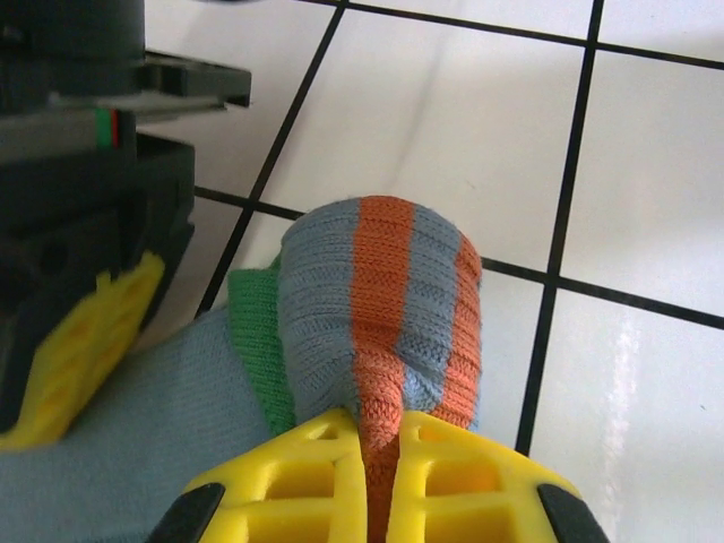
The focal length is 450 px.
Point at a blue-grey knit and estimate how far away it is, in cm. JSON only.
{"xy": [177, 412], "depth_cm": 12.1}
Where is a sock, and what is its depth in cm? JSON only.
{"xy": [380, 276], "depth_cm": 9.3}
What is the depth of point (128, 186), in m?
0.084
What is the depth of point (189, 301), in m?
0.141
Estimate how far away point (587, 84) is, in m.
0.163
